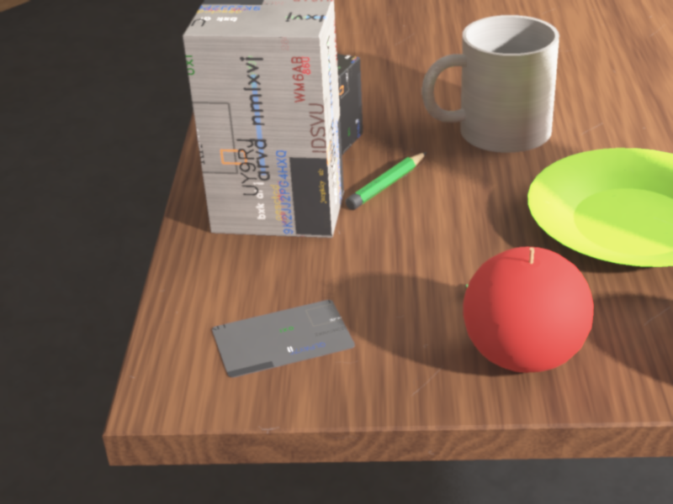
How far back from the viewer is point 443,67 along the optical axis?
0.867 metres

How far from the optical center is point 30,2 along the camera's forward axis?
3.124 m

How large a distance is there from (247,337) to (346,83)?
0.263 m

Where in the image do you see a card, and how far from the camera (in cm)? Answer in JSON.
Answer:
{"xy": [282, 338], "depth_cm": 70.9}

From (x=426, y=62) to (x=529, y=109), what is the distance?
0.635ft

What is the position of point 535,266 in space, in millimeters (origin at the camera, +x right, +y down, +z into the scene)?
(120, 9, 639)

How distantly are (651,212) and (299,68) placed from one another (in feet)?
0.956

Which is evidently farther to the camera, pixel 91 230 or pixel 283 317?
pixel 91 230

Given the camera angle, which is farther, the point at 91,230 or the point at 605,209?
the point at 91,230

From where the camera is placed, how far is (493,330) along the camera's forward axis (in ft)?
2.087

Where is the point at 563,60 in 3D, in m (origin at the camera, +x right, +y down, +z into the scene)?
(0.220, -0.186, 1.027)

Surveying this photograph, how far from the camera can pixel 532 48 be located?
0.907m

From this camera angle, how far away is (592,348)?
0.687m

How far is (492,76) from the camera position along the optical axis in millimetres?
855

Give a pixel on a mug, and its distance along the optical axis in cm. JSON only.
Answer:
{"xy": [501, 83], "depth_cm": 85.5}

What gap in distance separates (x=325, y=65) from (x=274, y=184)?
99 mm

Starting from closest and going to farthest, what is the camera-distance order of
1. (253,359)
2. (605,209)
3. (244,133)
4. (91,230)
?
1. (253,359)
2. (244,133)
3. (605,209)
4. (91,230)

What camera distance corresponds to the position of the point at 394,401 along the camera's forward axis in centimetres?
65.6

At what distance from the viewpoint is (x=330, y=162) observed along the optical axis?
0.775m
